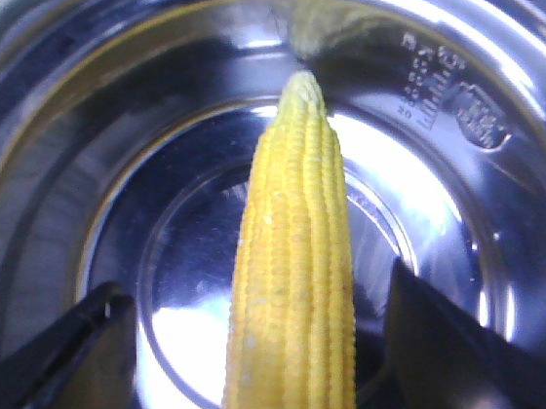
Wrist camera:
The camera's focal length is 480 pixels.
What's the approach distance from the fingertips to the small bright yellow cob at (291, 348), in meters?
0.010 meters.
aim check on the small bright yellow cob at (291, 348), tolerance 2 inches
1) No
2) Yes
2
